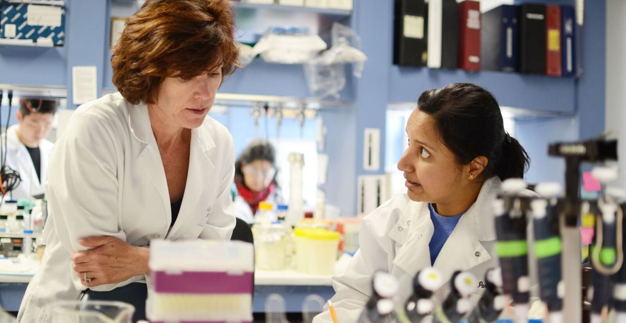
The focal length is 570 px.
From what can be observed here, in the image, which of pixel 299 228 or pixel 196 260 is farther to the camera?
pixel 299 228

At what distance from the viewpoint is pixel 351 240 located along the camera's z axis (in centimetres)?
286

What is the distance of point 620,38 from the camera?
341 cm

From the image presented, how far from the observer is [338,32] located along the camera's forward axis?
320cm

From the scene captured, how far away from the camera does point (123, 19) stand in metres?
3.00

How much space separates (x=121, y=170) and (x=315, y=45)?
1792 mm

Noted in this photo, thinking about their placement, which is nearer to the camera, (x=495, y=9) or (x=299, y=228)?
(x=299, y=228)

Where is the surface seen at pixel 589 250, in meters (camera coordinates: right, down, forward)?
(0.41, 0.13, 0.84)

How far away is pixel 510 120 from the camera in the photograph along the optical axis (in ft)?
12.4

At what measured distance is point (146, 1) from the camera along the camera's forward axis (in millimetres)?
1431

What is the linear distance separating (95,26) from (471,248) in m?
2.27

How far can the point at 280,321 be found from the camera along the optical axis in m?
1.16

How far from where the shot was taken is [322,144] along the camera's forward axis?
11.6 feet

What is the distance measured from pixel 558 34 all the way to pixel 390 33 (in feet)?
3.19

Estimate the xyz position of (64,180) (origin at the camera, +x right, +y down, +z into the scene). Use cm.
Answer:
(-54, 4, 126)

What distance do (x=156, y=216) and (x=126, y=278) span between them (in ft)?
0.53

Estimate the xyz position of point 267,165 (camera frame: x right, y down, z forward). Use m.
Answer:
(-0.30, 0.03, 3.84)

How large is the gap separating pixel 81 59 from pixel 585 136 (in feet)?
9.36

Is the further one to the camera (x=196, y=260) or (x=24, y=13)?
(x=24, y=13)

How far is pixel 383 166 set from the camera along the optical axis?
3.14 meters

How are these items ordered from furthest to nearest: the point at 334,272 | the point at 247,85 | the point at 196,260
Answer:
1. the point at 247,85
2. the point at 334,272
3. the point at 196,260

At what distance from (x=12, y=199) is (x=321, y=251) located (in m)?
1.70

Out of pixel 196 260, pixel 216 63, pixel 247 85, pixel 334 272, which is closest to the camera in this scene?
pixel 196 260
